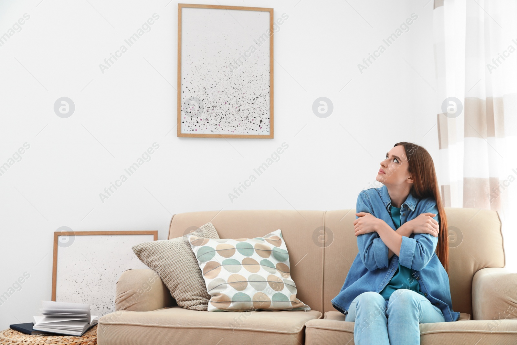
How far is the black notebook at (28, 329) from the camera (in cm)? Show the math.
Edges: (9, 325), (46, 332)
Actual size ≈ 17.0 cm
Size in the image = √((46 - 9)² + (332 - 325)²) = 38 px
Focal length ≈ 400 px
Depth = focal length · actual size / size in the image = 400 · 17.0 / 38 = 178.9 cm
